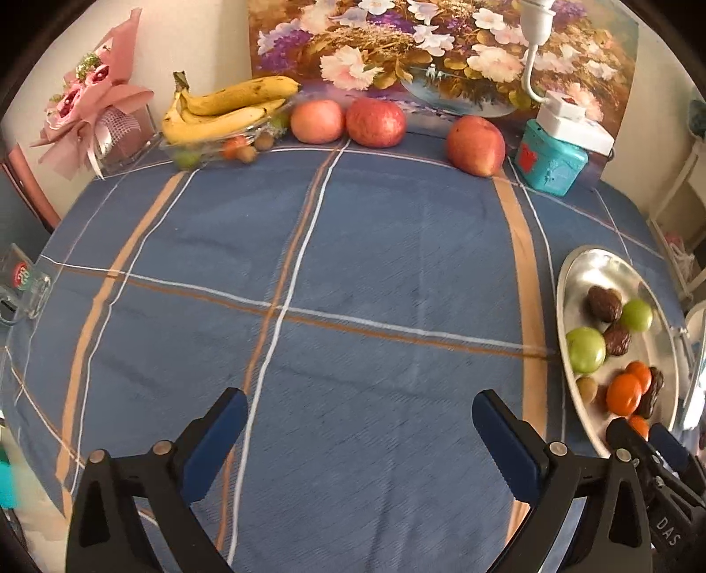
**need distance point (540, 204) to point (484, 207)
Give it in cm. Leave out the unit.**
9.6

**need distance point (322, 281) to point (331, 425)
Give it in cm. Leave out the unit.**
10.6

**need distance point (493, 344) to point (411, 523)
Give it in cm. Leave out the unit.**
13.9

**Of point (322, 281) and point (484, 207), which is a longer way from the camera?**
point (484, 207)

